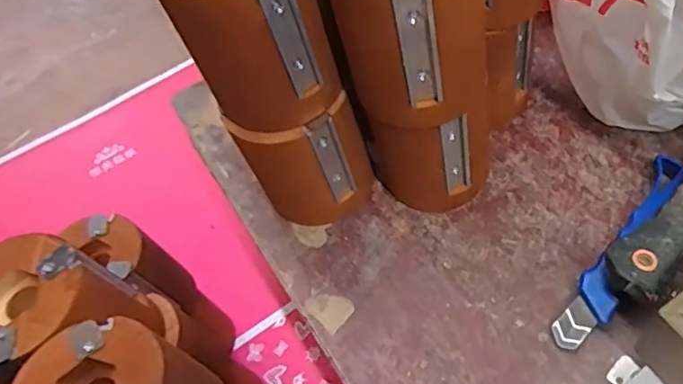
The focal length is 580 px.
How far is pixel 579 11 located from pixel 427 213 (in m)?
0.172

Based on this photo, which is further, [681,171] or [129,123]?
[129,123]

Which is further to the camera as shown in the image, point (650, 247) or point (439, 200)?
point (439, 200)

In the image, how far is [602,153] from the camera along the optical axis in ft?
1.351

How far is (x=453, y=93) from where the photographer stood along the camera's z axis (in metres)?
0.321

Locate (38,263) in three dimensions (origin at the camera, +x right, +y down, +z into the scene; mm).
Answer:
(-171, 40, 382)

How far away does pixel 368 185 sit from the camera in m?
0.431

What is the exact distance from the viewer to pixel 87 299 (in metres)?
0.368

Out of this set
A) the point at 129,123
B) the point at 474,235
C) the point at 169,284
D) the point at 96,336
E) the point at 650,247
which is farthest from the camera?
the point at 129,123

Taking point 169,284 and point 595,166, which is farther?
point 169,284

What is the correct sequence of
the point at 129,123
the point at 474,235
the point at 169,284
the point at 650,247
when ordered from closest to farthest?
the point at 650,247 < the point at 474,235 < the point at 169,284 < the point at 129,123

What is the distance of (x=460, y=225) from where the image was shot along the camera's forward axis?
0.407m

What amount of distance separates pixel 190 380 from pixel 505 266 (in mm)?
203

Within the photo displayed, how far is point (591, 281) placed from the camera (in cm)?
34.5

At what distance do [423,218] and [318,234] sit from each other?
0.076 meters

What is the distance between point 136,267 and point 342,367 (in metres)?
0.202

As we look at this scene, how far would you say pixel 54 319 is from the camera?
36.0cm

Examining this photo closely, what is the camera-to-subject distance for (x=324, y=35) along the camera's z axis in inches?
12.82

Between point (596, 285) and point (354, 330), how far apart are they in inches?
6.18

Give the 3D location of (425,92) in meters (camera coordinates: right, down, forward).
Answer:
(0.046, -0.054, 0.312)

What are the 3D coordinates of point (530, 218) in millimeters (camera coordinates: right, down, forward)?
(134, 19, 397)

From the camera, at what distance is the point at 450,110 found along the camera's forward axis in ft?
1.083

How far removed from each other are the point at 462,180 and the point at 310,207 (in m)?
0.109
